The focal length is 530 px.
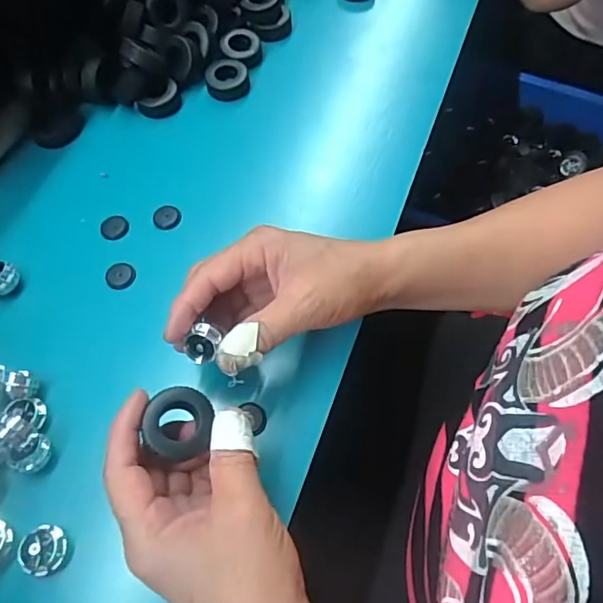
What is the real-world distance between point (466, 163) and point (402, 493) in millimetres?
465

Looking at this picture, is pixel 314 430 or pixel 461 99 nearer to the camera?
pixel 314 430

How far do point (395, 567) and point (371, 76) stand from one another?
0.46m

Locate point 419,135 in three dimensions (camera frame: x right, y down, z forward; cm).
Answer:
(9.9, -14.0, 44.9)

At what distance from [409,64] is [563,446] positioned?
39.1 centimetres

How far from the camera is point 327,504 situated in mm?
517

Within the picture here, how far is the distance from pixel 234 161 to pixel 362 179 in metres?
0.11

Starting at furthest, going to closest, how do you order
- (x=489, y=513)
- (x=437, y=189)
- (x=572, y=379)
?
(x=437, y=189) > (x=489, y=513) > (x=572, y=379)

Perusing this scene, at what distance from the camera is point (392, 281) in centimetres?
32.4

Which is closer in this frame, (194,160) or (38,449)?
(38,449)

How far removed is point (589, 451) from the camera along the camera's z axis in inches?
7.75

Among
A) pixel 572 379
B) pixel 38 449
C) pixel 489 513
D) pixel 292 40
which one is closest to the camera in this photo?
pixel 572 379

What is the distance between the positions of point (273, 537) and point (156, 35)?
17.54 inches

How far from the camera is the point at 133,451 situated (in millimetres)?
266

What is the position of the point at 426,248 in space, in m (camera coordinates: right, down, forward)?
(0.078, -0.033, 0.333)

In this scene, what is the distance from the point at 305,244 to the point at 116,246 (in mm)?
173

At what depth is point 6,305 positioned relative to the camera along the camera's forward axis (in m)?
0.39

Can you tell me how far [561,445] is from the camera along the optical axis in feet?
0.70

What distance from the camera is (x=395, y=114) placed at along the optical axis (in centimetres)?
46.3

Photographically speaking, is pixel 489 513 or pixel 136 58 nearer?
pixel 489 513

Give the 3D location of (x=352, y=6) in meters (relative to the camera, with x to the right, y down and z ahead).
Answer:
(0.052, -0.304, 0.547)

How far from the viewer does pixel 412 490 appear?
1.676 feet

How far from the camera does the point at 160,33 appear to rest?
490 mm
